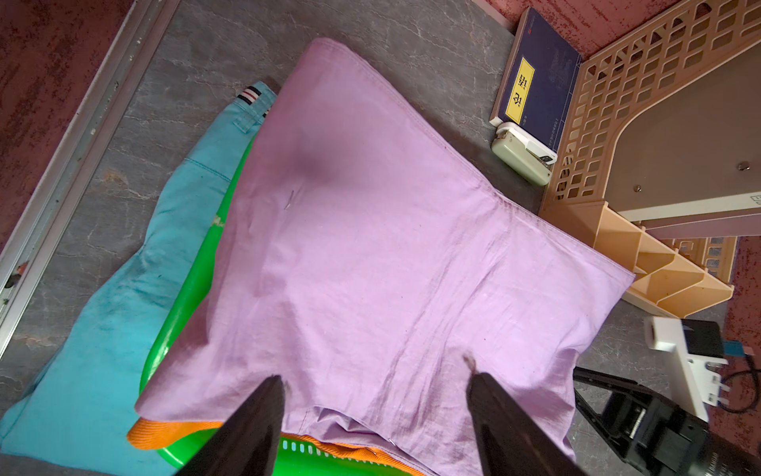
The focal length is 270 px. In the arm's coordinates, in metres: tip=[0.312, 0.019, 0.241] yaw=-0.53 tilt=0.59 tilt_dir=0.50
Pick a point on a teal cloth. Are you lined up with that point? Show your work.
Teal cloth: at (69, 423)
Spot straight below the gripper: (329, 312)
Gap right in the picture: about -0.203 m
Gap up in the picture: about -0.091 m
Picture right, in the arm's axes = (cos(yaw), sin(yaw)) = (cos(-0.53), sin(-0.53)) = (0.863, -0.506)
Picture up, in the arm's axes = (-sin(yaw), cos(yaw)) = (0.506, 0.863)
Move = gap right * picture right + gap up * picture up = -0.203 * (0.863, -0.506) + (-0.091) * (0.506, 0.863) = (-0.221, 0.024) m
Goal = tip + move = (0.312, 0.019) + (-0.221, 0.024) = (0.091, 0.043) m
Length of the move = sqrt((-0.221)^2 + 0.024^2) = 0.222 m
Lined up (within 0.02 m)? 0.222 >= 0.02, so no
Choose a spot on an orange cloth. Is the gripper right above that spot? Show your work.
Orange cloth: at (152, 435)
Spot straight below the gripper: (329, 312)
Gap right in the picture: about -0.102 m
Gap up in the picture: about -0.052 m
Picture right, in the arm's axes = (cos(yaw), sin(yaw)) = (cos(-0.53), sin(-0.53)) = (0.863, -0.506)
Picture up, in the arm's axes = (-sin(yaw), cos(yaw)) = (0.506, 0.863)
Move = gap right * picture right + gap up * picture up = -0.102 * (0.863, -0.506) + (-0.052) * (0.506, 0.863) = (-0.114, 0.007) m
Goal = tip + move = (0.312, 0.019) + (-0.114, 0.007) = (0.198, 0.026) m
Length of the move = sqrt((-0.114)^2 + 0.007^2) = 0.114 m
Lined up (within 0.02 m)? 0.114 >= 0.02, so no
